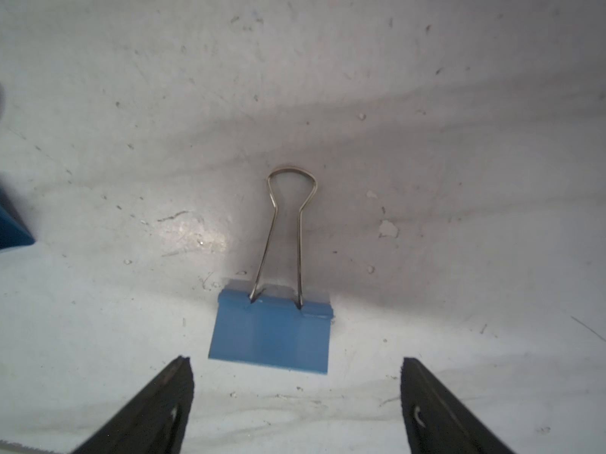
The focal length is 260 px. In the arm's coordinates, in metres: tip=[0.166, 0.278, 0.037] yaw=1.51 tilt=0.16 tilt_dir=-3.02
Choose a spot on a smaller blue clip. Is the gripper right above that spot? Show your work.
Smaller blue clip: at (270, 334)
Where the gripper would land: (300, 345)
Error right in the image ≈ -0.013 m
Error up in the image ≈ 0.003 m
Image right, in the arm's axes = (cos(yaw), sin(yaw)) = (cos(1.51), sin(1.51)) = (0.061, 0.998)
Image up, in the arm's axes = (-sin(yaw), cos(yaw)) = (-0.998, 0.061)
Move = error right · image right + error up · image up = -0.013 · (0.061, 0.998) + 0.003 · (-0.998, 0.061) = (-0.004, -0.013) m
Target = tip + move = (0.166, 0.278) + (-0.004, -0.013) = (0.162, 0.265) m
Distance to move = √((-0.004)² + (-0.013)²) = 0.014 m
Lined up (within 0.02 m)? 0.014 < 0.02, so yes
